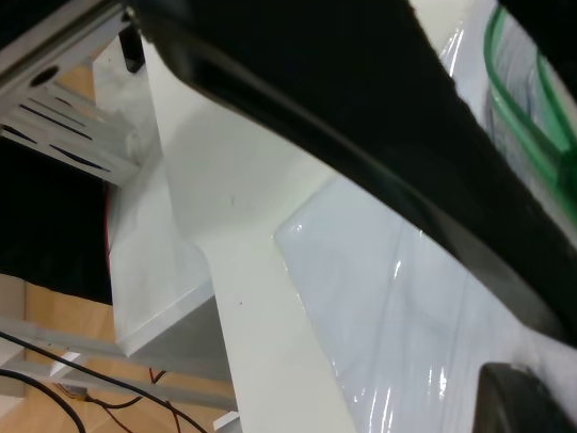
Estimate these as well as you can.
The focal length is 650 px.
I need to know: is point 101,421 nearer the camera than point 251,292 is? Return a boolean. False
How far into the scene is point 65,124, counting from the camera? 1105 mm
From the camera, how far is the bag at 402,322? 296 mm
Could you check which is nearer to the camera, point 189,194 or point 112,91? Point 189,194
